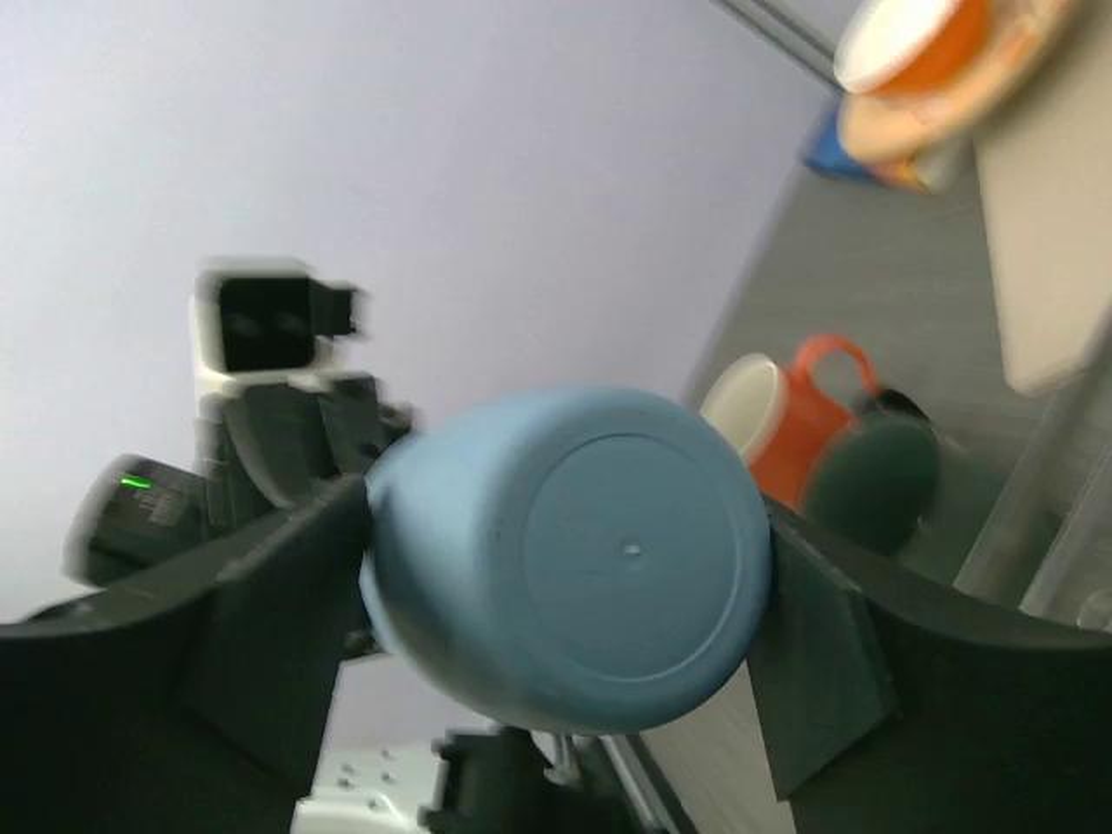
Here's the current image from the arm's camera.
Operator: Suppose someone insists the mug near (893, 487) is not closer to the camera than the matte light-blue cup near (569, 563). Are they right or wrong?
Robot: right
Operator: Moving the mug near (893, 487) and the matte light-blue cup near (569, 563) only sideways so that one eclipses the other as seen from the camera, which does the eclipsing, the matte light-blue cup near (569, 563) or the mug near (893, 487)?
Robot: the matte light-blue cup
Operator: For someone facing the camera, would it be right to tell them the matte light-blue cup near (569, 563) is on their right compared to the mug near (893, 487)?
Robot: yes
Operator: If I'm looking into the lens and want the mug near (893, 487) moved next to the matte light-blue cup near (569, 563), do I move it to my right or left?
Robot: right
